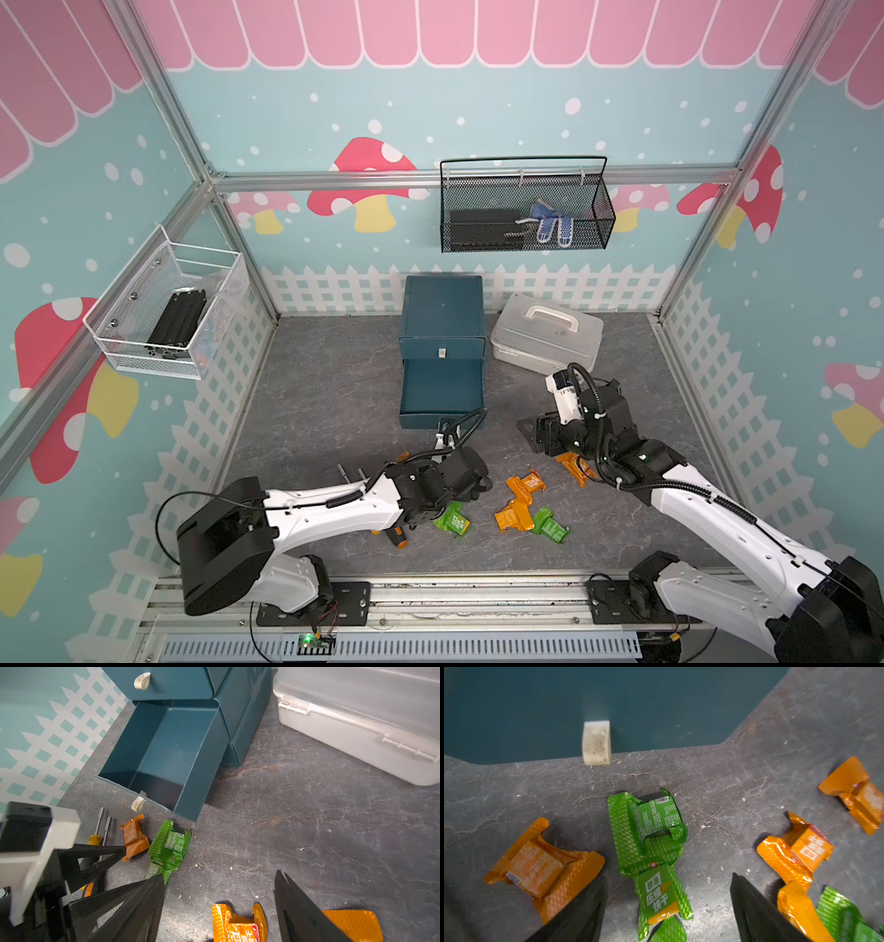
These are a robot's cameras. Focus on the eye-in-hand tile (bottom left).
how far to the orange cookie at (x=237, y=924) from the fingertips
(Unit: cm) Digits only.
16
